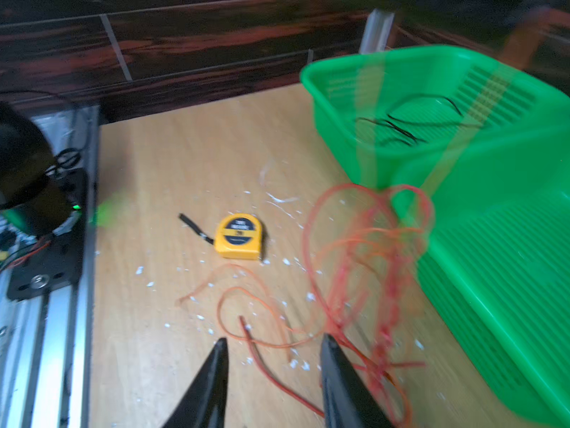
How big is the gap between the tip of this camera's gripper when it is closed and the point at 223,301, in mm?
196

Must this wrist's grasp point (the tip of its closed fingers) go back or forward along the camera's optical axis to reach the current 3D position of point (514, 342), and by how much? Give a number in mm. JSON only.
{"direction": "forward", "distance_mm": 75}

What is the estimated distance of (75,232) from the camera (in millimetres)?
303

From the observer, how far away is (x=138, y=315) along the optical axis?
260mm

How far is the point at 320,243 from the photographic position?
1.074ft

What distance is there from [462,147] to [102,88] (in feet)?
2.191

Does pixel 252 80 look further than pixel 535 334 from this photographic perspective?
Yes

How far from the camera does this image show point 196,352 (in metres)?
0.243

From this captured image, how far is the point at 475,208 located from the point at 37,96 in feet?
2.679

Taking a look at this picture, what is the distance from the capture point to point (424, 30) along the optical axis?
0.580 m

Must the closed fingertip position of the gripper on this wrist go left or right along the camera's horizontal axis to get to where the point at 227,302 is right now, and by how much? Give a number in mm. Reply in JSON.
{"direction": "left", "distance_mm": 60}

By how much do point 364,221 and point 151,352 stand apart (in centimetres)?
30.3

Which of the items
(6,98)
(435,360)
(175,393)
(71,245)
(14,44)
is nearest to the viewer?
(175,393)

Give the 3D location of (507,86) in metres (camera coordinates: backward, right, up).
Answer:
(-0.446, 0.395, 0.213)

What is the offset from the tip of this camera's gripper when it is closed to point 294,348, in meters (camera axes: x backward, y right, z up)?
(-0.155, 0.015, -0.081)

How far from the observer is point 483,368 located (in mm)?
233

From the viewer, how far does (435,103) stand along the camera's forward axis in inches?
21.34

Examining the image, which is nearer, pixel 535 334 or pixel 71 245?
pixel 535 334

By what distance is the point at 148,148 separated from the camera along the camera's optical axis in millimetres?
437

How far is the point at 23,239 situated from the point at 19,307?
0.086 m

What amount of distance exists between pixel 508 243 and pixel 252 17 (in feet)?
2.030

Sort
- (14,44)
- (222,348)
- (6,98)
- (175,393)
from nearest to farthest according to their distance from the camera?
(222,348) → (175,393) → (14,44) → (6,98)

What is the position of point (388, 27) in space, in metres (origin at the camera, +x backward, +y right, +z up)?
(-0.663, 0.278, 0.475)

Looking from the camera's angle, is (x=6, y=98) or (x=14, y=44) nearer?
(x=14, y=44)

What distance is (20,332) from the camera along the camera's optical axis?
0.239 m

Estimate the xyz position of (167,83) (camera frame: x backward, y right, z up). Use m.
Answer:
(-0.547, -0.278, 0.288)

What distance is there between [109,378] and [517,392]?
1.178 ft
